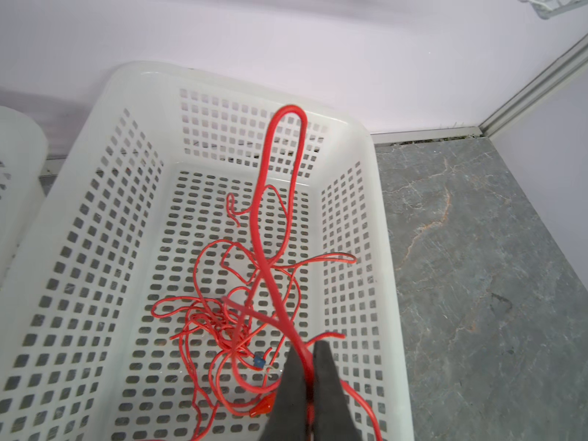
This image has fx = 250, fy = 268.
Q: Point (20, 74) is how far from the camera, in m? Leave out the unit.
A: 0.226
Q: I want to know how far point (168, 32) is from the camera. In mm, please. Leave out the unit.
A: 233
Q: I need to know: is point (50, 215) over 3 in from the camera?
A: yes
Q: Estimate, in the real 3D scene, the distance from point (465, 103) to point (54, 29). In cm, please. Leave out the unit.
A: 62.1
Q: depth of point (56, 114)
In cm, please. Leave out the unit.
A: 26.4
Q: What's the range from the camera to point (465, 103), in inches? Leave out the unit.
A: 19.3
